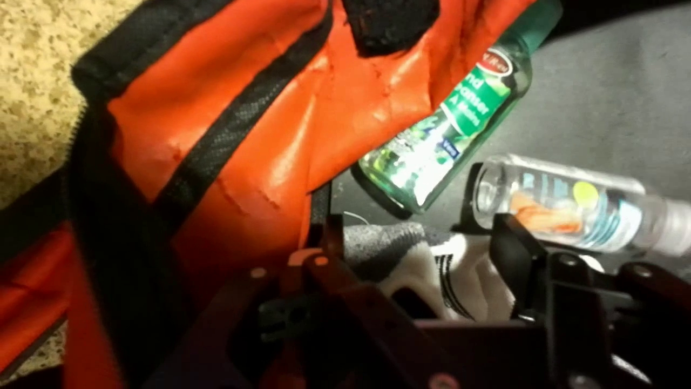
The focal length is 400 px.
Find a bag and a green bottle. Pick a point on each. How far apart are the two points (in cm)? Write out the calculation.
Bag: at (245, 92), depth ≈ 14.3 cm
Green bottle: at (413, 165), depth ≈ 17.2 cm
Difference in the image plane ≈ 7.0 cm
Depth difference = 17.2 - 14.3 = 2.9 cm
Total distance = sqrt(difference in the image plane^2 + depth difference^2) = sqrt(7.0^2 + 2.9^2) = 7.6 cm
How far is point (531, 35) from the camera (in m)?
0.174
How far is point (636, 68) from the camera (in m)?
0.202
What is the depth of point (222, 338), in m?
0.088
